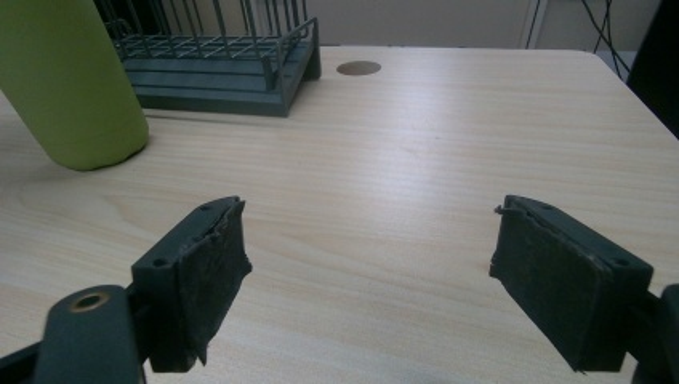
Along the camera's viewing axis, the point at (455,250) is 0.173 m out.
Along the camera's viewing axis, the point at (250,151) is 0.259 m out.
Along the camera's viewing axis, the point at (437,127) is 0.273 m out.
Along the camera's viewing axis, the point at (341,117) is 0.294 m out.
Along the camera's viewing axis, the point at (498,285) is 0.155 m out.
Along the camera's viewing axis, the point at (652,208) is 0.190 m out.
